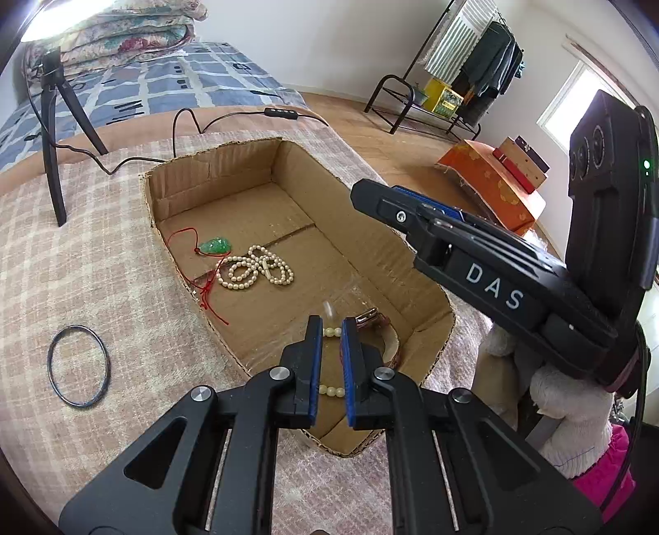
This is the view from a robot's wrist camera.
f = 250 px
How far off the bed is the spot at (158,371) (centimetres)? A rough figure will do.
Approx. 0 centimeters.
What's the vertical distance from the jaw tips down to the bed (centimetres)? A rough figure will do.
Approx. 8 centimeters.
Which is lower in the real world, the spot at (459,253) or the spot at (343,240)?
The spot at (343,240).
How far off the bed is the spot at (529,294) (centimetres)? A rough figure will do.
Approx. 17 centimeters.
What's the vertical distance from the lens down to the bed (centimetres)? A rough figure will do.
Approx. 20 centimeters.
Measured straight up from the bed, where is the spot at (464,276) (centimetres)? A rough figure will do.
Approx. 16 centimeters.
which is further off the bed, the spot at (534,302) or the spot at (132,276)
The spot at (534,302).
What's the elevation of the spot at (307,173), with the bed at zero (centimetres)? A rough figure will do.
Approx. 4 centimeters.
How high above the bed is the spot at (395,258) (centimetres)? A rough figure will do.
Approx. 4 centimeters.
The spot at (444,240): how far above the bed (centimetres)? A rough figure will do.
Approx. 16 centimeters.
